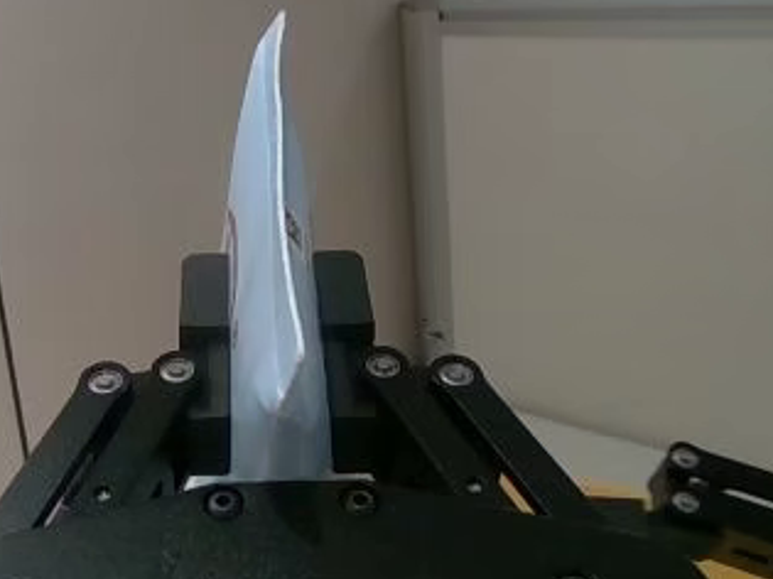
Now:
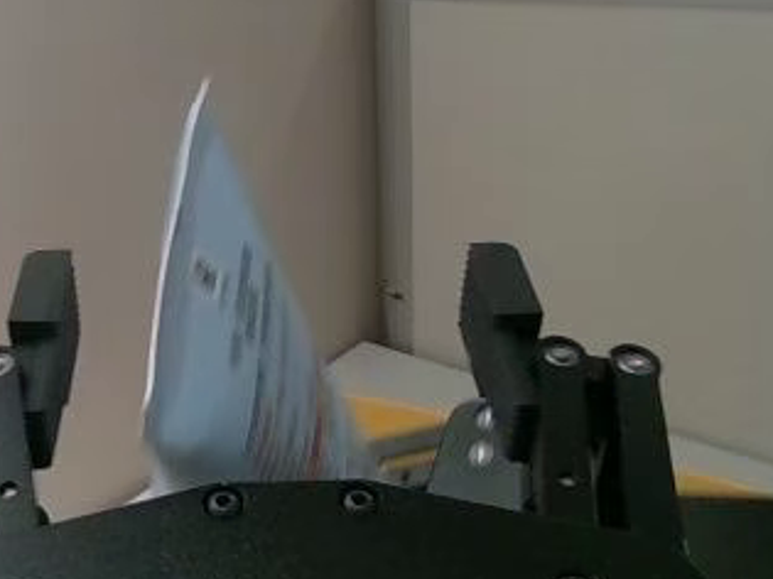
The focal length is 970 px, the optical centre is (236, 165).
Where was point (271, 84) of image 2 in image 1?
[303, 129]
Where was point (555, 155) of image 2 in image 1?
[594, 188]
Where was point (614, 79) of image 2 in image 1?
[653, 110]
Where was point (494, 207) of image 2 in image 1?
[532, 241]
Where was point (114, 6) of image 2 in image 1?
[149, 61]
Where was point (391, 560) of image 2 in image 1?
on the gripper
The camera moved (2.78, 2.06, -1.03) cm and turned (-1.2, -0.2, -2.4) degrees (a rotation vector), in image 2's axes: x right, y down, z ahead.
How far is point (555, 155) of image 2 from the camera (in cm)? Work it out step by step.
Same point in image 1: (594, 188)
Lens distortion: small
Without the rotation = (594, 188) rotated by (1.2, 0.2, 2.4) degrees = (597, 183)
Parallax in x = 597 - 555 = 42 px
Pixels from centre = 597 - 236 = 361 px
Depth = (focal length * move right - pixels from centre * move ahead) / parallax = (970 * 2.78 - 361 * (-1.03)) / 42 = (2696.6 - (-371.83)) / 42 = 3068.43 / 42 = 73.1 cm
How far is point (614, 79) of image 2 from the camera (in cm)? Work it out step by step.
Same point in image 1: (653, 110)
Lens distortion: small
Without the rotation = (653, 110) rotated by (1.2, 0.2, 2.4) degrees = (660, 107)
Parallax in x = 660 - 614 = 46 px
Pixels from centre = 660 - 236 = 424 px
Depth = (focal length * move right - pixels from centre * move ahead) / parallax = (970 * 2.78 - 424 * (-1.03)) / 46 = (2696.6 - (-436.72)) / 46 = 3133.32 / 46 = 68.1 cm
